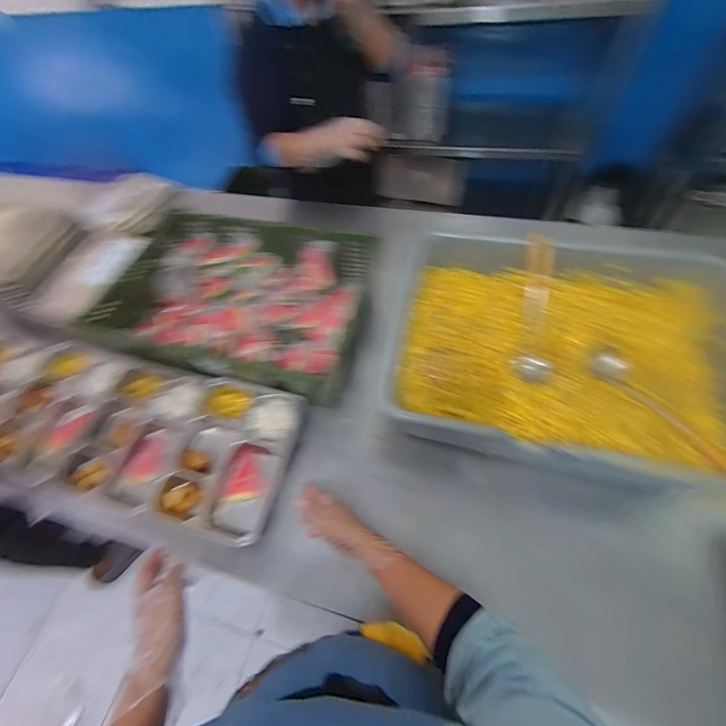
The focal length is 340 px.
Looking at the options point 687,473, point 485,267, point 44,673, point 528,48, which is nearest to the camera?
point 687,473

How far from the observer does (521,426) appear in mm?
569

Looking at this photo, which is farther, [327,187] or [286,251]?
[327,187]

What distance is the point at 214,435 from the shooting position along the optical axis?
28.10 inches

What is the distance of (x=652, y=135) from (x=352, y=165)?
1345 millimetres

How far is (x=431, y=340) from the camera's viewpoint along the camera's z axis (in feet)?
2.355

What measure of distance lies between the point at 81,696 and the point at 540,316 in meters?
1.867

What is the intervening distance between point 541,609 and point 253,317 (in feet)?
2.561

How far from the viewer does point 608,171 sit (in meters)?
1.697

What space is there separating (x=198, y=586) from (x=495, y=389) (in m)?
1.296

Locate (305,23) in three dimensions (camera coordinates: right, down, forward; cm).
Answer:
(-15.3, -90.9, 91.7)

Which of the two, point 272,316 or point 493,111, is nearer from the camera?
point 272,316

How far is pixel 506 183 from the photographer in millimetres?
1773

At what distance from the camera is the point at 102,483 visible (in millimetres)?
637

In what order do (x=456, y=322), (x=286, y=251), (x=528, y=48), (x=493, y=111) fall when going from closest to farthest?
(x=456, y=322)
(x=286, y=251)
(x=528, y=48)
(x=493, y=111)

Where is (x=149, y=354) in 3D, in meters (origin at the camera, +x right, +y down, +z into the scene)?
(-0.481, -0.020, 0.773)

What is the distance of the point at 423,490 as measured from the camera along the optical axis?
2.227 feet

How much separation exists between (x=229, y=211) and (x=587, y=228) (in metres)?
1.559

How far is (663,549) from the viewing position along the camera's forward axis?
2.032 feet

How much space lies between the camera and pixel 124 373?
76.5cm

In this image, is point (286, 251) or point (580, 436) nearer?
point (580, 436)

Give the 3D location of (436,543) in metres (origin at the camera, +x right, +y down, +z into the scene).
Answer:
(0.139, 0.339, 0.642)

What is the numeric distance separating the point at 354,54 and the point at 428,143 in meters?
0.783
